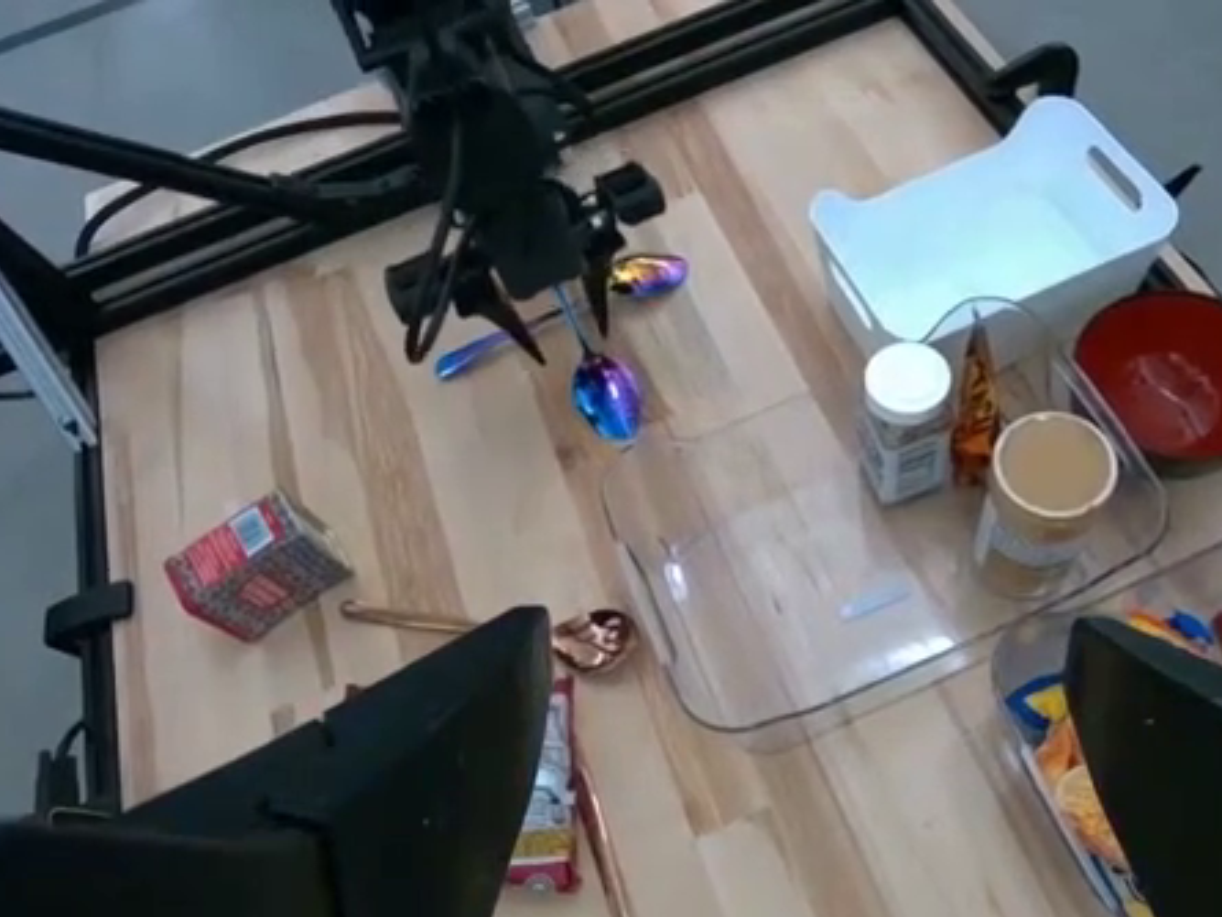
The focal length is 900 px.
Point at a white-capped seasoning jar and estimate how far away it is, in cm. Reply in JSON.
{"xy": [904, 424], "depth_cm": 46.7}
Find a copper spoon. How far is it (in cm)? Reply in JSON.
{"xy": [600, 632], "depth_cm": 53.3}
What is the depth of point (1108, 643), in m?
0.098
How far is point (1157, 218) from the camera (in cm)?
54.3
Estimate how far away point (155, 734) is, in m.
0.555
